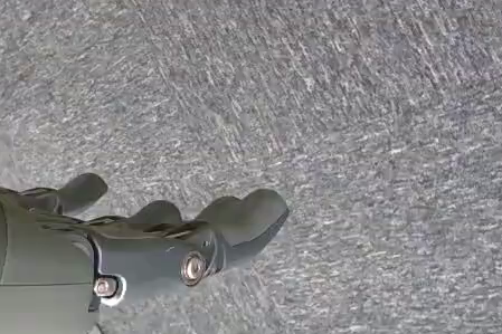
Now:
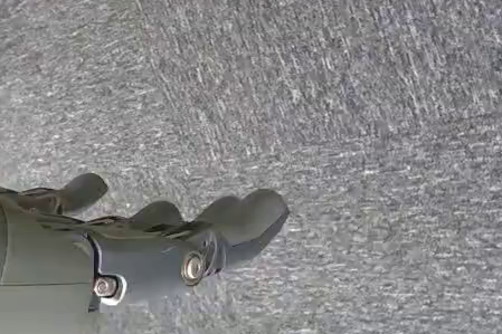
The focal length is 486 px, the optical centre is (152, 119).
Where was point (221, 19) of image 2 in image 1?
[225, 18]
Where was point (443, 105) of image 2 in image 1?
[462, 70]
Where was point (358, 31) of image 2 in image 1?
[363, 9]
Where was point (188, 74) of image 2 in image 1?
[199, 78]
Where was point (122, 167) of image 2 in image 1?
[146, 182]
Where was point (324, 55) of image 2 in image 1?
[333, 38]
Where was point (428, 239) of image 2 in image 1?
[470, 212]
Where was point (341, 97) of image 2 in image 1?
[356, 78]
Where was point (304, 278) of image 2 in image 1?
[346, 272]
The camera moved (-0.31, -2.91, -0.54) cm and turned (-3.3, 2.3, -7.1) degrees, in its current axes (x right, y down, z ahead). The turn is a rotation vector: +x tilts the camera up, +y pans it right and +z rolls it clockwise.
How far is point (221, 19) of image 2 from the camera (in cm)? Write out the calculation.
Match in image 1: (225, 18)
Lens distortion: small
Without the rotation = (225, 18) rotated by (3.3, -2.3, 7.1) degrees = (220, -2)
Disparity in y = -2 - 19 = -21 px
Pixels from centre = -2 - 119 = -121 px
Depth = (focal length * move down - pixels from centre * move ahead) / disparity = (486 * (-2.91) - (-121) * (-0.54)) / (-21) = (-1414.26 - 65.34) / (-21) = -1479.6 / (-21) = 70.5 cm
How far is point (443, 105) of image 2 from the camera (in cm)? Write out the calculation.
Match in image 1: (462, 70)
Lens distortion: small
Without the rotation = (462, 70) rotated by (3.3, -2.3, 7.1) degrees = (442, 80)
Disparity in y = 80 - 105 = -25 px
Pixels from centre = 80 - 119 = -39 px
Depth = (focal length * move down - pixels from centre * move ahead) / disparity = (486 * (-2.91) - (-39) * (-0.54)) / (-25) = (-1414.26 - 21.06) / (-25) = -1435.32 / (-25) = 57.4 cm
